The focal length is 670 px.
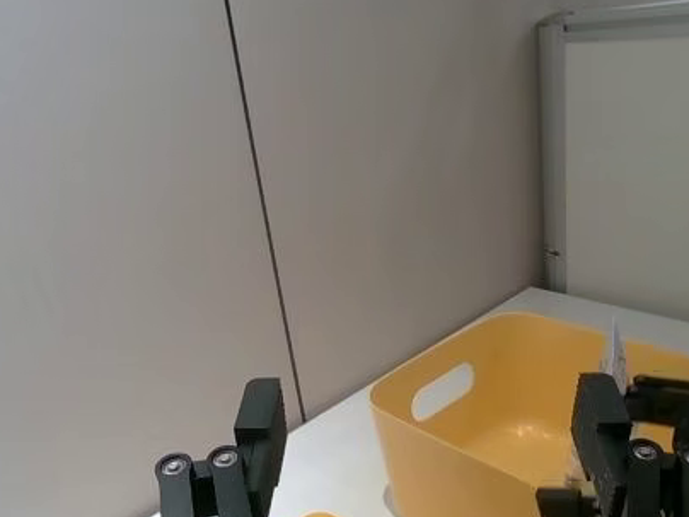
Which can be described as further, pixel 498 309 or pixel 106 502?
pixel 498 309

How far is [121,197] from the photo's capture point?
52.7 centimetres

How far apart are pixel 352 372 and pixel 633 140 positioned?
1.446 feet

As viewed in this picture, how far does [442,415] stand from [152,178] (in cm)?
31.0

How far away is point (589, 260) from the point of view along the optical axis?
90.0cm

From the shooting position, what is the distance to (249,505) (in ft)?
0.480

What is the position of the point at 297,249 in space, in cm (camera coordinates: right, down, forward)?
(-4.4, -0.7, 65.7)

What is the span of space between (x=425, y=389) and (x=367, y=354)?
0.078 metres

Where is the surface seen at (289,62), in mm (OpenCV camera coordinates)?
(-46, -168, 604)

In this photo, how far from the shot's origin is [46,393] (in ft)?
1.695

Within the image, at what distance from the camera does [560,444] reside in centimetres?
58.5

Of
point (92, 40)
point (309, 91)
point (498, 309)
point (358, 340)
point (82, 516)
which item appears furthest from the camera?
point (498, 309)

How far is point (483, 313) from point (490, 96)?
11.35 inches

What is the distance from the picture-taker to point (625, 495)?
0.138 m

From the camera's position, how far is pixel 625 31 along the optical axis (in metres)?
0.767

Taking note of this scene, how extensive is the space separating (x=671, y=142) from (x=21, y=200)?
0.673m

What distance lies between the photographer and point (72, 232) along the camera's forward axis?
0.508 metres

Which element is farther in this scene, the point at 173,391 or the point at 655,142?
the point at 655,142

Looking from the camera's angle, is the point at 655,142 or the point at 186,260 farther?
the point at 655,142

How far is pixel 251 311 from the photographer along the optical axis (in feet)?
2.079

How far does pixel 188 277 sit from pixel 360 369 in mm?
258

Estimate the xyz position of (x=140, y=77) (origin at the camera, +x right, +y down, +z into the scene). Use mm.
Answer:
(-147, -131, 517)

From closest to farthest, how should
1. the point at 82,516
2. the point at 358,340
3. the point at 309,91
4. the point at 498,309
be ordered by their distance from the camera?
1. the point at 82,516
2. the point at 309,91
3. the point at 358,340
4. the point at 498,309
